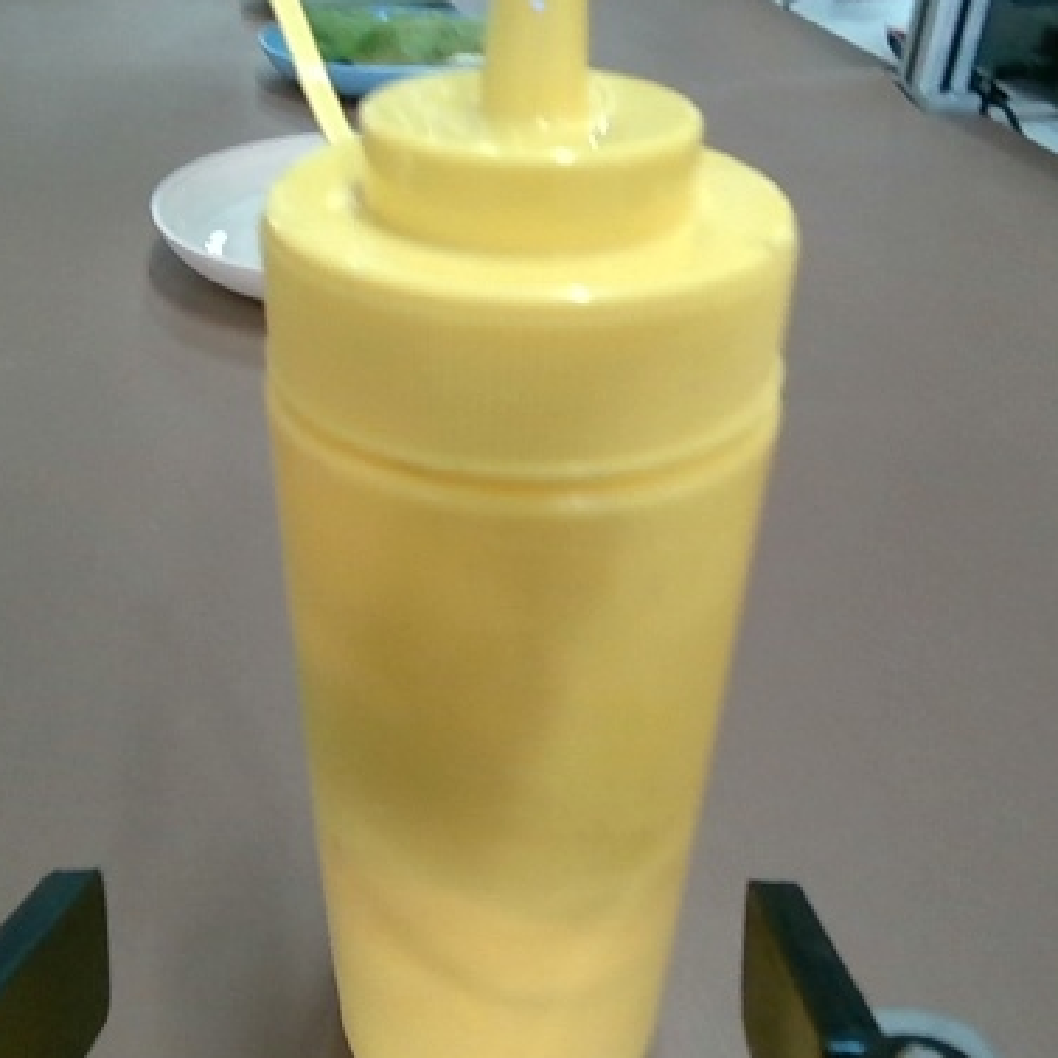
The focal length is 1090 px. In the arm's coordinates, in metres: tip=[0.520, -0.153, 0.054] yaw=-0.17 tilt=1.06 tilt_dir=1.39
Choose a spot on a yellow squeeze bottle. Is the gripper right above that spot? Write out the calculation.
Yellow squeeze bottle: pixel (529, 593)
Where the gripper would land: (435, 905)
Error right in the picture ≈ 0.012 m
Error up in the picture ≈ -0.008 m (as if seen from straight overhead; perspective puts the point's pixel above the landing spot)
Picture right, in the arm's axes = (cos(yaw), sin(yaw)) = (cos(-0.17), sin(-0.17)) = (0.986, -0.169)
Picture up, in the arm's axes = (-sin(yaw), cos(yaw)) = (0.169, 0.986)
Move = error right × picture right + error up × picture up = 0.012 × (0.986, -0.169) + (-0.008) × (0.169, 0.986) = (0.010, -0.010) m
New position = tip + move = (0.520, -0.153) + (0.010, -0.010) = (0.530, -0.163) m
Distance to move = √(0.010² + (-0.010)²) = 0.014 m
Lined up (within 0.02 m)? 0.014 < 0.02, so yes
